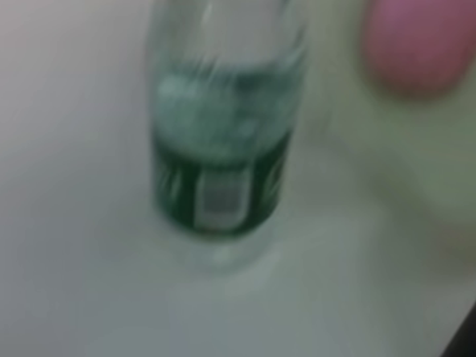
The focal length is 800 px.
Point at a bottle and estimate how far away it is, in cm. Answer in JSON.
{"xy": [221, 109], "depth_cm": 28.8}
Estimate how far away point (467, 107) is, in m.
0.440
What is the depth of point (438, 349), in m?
0.373
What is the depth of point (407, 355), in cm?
37.0
